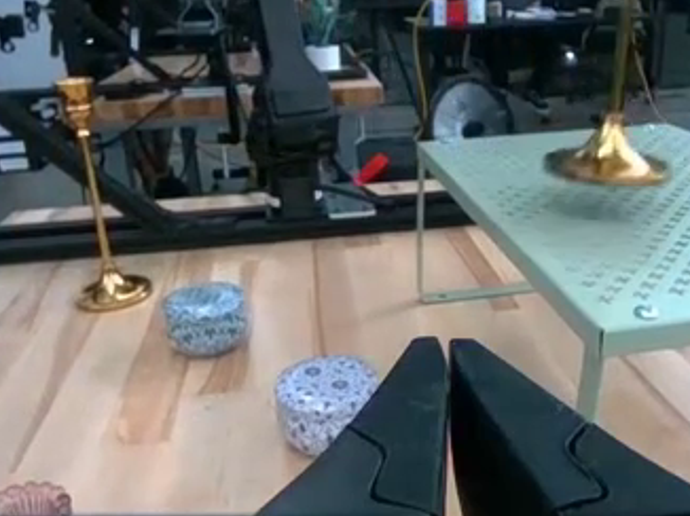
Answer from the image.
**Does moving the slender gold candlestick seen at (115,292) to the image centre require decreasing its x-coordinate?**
no

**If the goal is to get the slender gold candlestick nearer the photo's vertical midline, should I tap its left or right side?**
left

